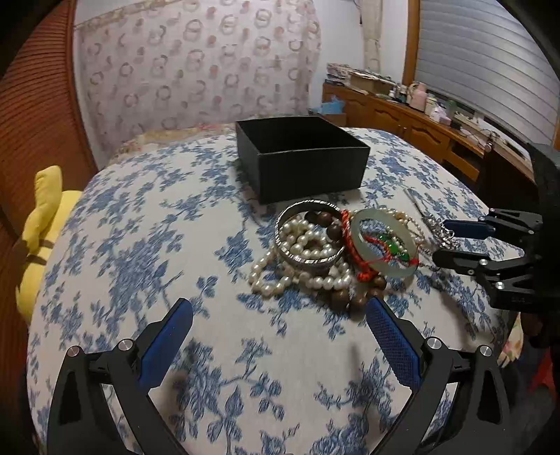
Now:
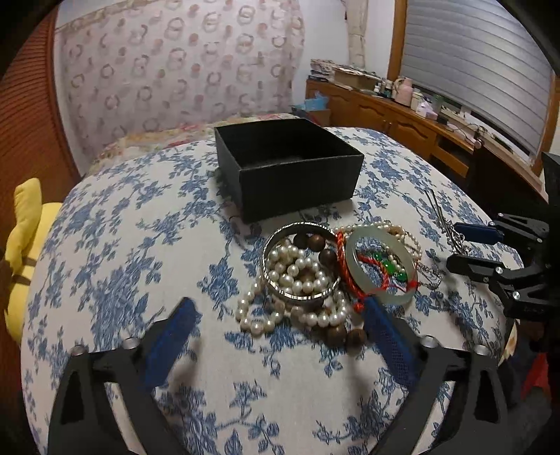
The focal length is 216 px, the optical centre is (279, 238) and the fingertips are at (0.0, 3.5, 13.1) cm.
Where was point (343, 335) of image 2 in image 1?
[346, 300]
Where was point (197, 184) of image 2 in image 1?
[218, 172]
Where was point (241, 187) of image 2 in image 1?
[259, 171]
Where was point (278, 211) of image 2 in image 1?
[291, 196]
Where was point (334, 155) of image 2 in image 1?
[342, 146]
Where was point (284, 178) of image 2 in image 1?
[297, 165]
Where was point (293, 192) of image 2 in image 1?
[305, 178]
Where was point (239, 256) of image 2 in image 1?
[254, 231]
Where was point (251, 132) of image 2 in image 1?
[270, 127]
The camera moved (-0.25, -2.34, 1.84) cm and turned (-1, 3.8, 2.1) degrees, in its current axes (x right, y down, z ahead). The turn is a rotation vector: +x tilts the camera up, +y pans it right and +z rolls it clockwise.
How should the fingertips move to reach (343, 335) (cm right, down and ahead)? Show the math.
In image 1: (346, 300)
Lens distortion: too large to triangulate
Estimated depth ≈ 12.2 cm
Right of the camera ≈ 4.0 cm
Down from the camera ≈ 6.1 cm
Offset = (right, down, depth) - fingertips = (4.0, 6.1, 12.2) - (0.0, 3.5, 13.1) = (4.0, 2.6, -0.9) cm
Is that point where the fingertips would close? no
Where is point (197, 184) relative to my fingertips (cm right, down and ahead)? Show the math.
In image 1: (218, 172)
Lens distortion: small
Corrected for the turn = (218, 172) rotated by (1, -3.8, -2.1) degrees = (199, 169)
Disparity in y = 169 - 184 = -15 px
Pixels from centre = 169 - 238 = -69 px
Depth = (focal length × move down - pixels from centre × move ahead) / disparity = (216 × (-2.34) - (-69) × 1.84) / (-15) = (-505.44 - (-126.96)) / (-15) = -378.48 / (-15) = 25.2 cm
Right of the camera ≈ -10.4 cm
Down from the camera ≈ -6.8 cm
Offset = (right, down, depth) - fingertips = (-10.4, -6.8, 25.2) - (0.0, 3.5, 13.1) = (-10.4, -10.3, 12.1) cm
Is that point where the fingertips would close? no
